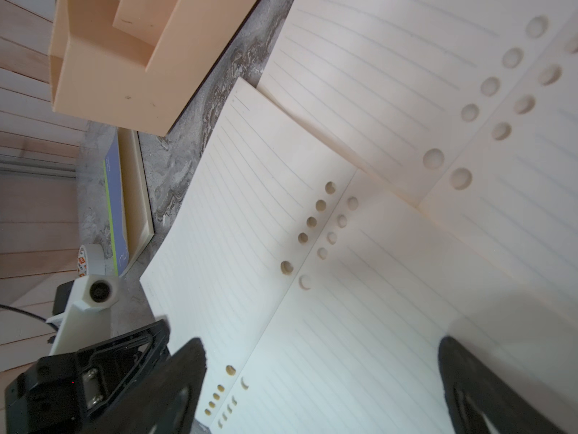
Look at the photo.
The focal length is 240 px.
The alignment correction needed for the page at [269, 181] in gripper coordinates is 1.4 inches to the left and 1.4 inches up.
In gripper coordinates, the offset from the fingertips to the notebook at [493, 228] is 2.4 inches to the right, 1.7 inches up and 0.6 inches forward.
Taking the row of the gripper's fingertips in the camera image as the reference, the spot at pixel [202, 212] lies above it.
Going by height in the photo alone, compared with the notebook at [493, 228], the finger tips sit lower.
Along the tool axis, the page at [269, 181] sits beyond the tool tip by 3.2 inches.
